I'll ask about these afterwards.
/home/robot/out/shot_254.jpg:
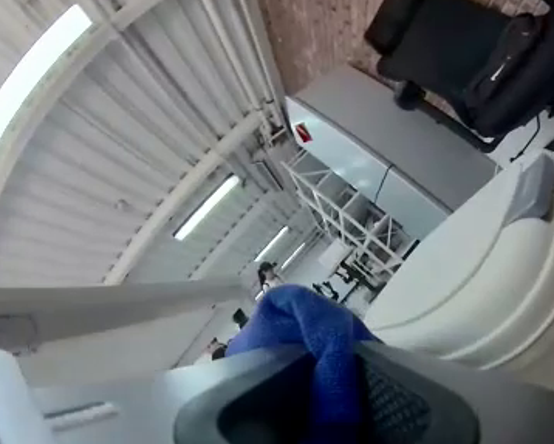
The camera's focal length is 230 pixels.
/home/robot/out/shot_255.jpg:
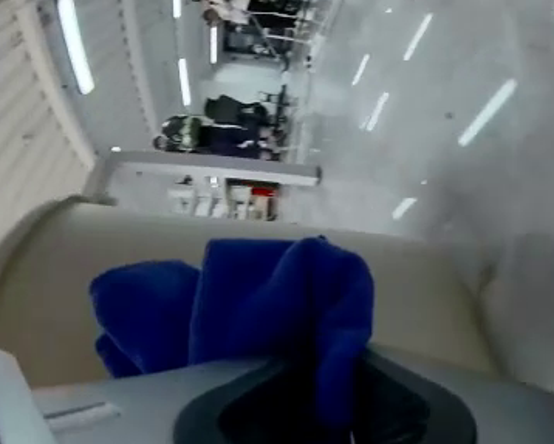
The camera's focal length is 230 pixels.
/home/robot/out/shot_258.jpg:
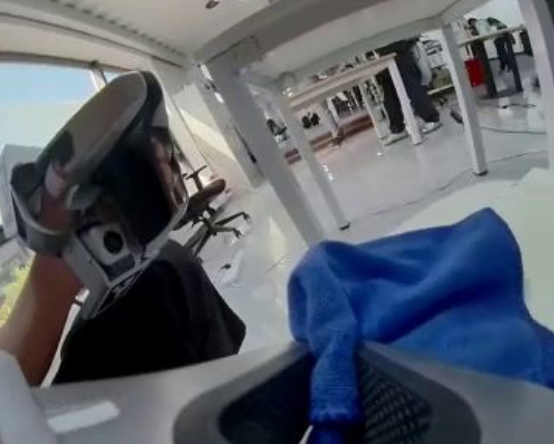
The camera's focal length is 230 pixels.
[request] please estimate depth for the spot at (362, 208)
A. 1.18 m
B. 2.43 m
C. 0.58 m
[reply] A
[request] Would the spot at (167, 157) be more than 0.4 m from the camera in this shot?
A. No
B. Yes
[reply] A
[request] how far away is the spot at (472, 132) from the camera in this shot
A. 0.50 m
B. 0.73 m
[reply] B
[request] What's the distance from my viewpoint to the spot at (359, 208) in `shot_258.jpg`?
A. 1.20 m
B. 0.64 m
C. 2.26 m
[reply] A
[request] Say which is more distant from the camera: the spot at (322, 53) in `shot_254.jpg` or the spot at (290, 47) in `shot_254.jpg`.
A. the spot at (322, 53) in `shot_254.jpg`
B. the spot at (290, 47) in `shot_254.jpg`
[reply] B
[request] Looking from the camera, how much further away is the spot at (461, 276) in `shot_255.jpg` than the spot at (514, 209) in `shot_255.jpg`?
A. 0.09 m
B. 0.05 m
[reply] B
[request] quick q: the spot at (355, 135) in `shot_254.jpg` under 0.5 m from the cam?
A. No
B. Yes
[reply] A
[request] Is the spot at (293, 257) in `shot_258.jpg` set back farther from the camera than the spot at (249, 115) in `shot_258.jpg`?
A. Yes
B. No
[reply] A
